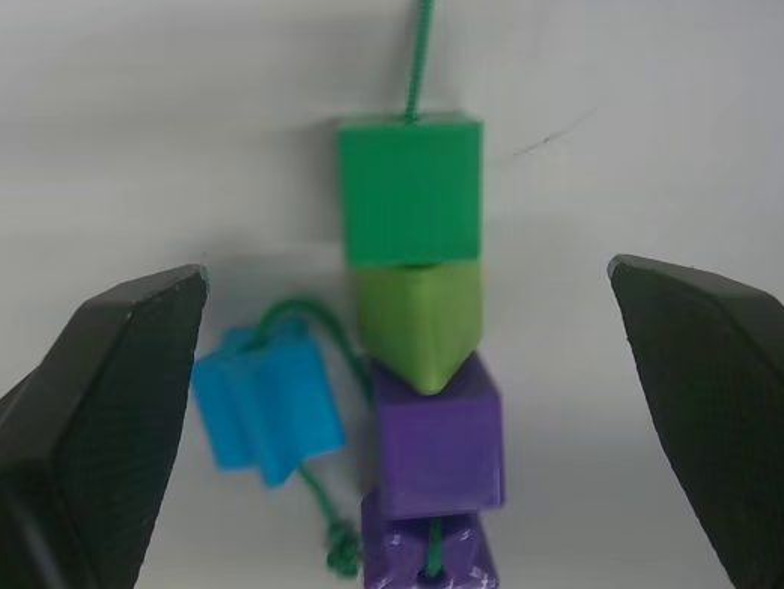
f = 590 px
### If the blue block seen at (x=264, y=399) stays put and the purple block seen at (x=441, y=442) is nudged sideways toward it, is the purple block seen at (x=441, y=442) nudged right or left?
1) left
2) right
1) left

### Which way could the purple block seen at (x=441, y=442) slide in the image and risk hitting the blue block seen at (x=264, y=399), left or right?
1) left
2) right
1) left

